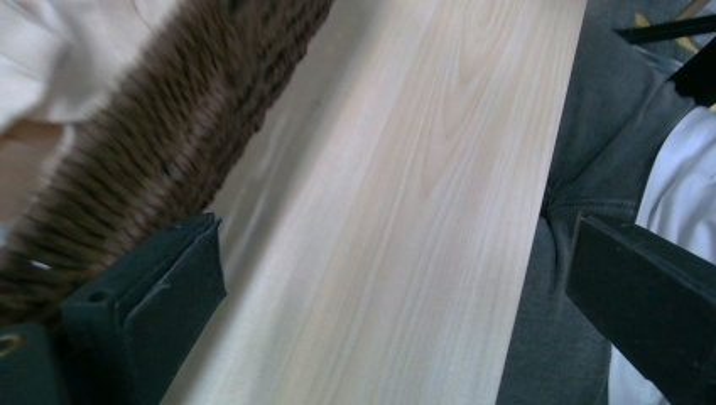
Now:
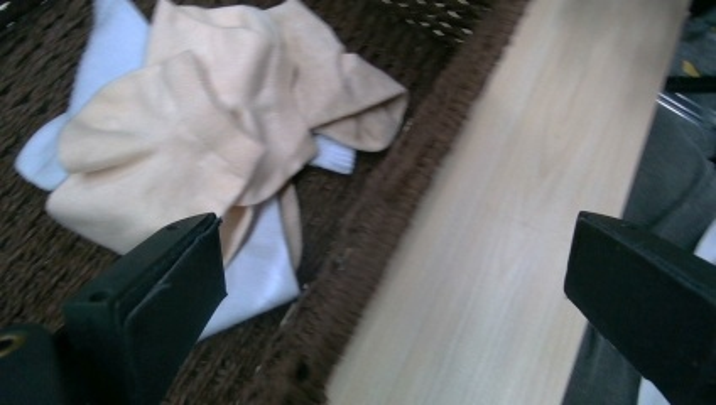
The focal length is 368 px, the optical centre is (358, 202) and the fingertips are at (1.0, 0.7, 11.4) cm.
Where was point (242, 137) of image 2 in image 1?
[29, 26]
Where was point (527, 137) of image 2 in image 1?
[443, 40]
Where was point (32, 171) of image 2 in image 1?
out of view
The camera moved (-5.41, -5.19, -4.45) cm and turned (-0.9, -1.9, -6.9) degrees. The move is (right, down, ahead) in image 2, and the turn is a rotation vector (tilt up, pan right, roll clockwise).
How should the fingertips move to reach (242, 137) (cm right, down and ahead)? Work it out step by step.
In image 1: (29, 26)
Lens distortion: small
Corrected for the turn = (29, 26) rotated by (0.9, 1.9, 6.9) degrees = (71, -13)
Disparity in x = 71 - 242 = -171 px
Pixels from centre = 71 - 358 = -287 px
Depth = (focal length * move right - pixels from centre * move ahead) / disparity = (368 * (-5.41) - (-287) * (-4.45)) / (-171) = (-1990.88 - 1277.15) / (-171) = -3268.03 / (-171) = 19.1 cm
Right of the camera = (x - centre x) * depth / focal length = (242 - 358) * 19.1 / 368 = -6.0 cm
Down from the camera = (y - centre y) * depth / focal length = (137 - 202) * 19.1 / 368 = -3.4 cm
From the fingertips = (right, down, depth) - fingertips = (-6.0, -3.4, 19.1) - (1.0, 0.7, 11.4) = (-7.0, -4.1, 7.7) cm
Between the fingers? no
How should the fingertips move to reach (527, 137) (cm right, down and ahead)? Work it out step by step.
In image 1: (443, 40)
Lens distortion: small
Corrected for the turn = (443, 40) rotated by (0.9, 1.9, 6.9) degrees = (476, 44)
Disparity in y = 44 - 137 = -93 px
Pixels from centre = 44 - 202 = -158 px
Depth = (focal length * move down - pixels from centre * move ahead) / disparity = (368 * (-5.19) - (-158) * (-4.45)) / (-93) = (-1909.92 - 703.1) / (-93) = -2613.02 / (-93) = 28.1 cm
Right of the camera = (x - centre x) * depth / focal length = (527 - 358) * 28.1 / 368 = 12.9 cm
Down from the camera = (y - centre y) * depth / focal length = (137 - 202) * 28.1 / 368 = -5.0 cm
From the fingertips = (right, down, depth) - fingertips = (12.9, -5.0, 28.1) - (1.0, 0.7, 11.4) = (11.9, -5.7, 16.7) cm
Between the fingers? no
